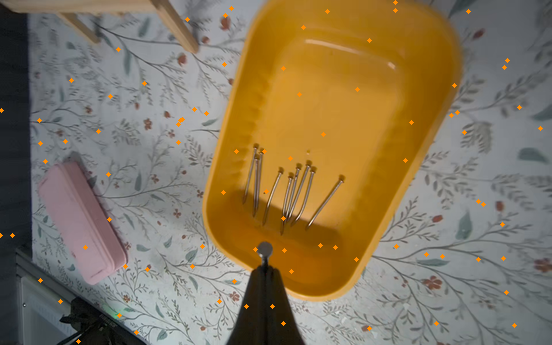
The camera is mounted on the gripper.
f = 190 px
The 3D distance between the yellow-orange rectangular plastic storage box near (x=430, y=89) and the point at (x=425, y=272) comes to 0.178 meters.
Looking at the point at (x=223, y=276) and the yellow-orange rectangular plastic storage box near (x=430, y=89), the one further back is the point at (x=223, y=276).
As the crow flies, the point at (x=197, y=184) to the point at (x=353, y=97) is 0.226 meters.
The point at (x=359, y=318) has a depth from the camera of 0.239 meters.
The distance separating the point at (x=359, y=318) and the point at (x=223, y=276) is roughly 0.189 meters.
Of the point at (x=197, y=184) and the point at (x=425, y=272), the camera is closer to the point at (x=425, y=272).
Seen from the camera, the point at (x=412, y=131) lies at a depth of 0.164 meters.
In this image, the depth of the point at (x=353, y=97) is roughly 0.204 meters.
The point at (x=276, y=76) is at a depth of 0.222 meters.
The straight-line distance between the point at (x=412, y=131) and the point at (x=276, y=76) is 0.145 meters.
